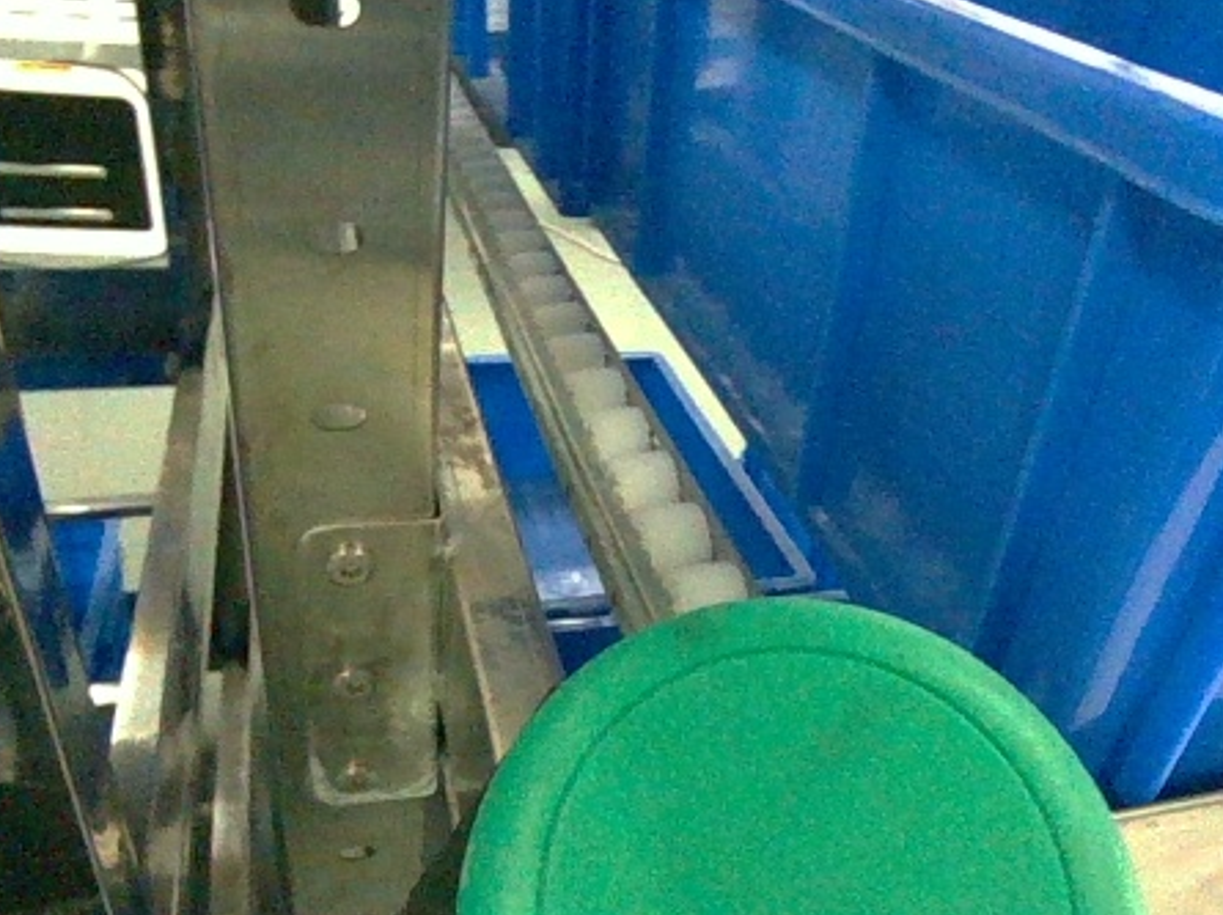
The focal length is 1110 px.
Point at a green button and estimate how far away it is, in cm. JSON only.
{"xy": [798, 880], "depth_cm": 6.6}
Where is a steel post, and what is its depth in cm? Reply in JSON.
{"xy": [320, 259], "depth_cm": 23.7}
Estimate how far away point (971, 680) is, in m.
0.072
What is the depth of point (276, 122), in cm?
21.4
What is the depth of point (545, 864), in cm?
6.6
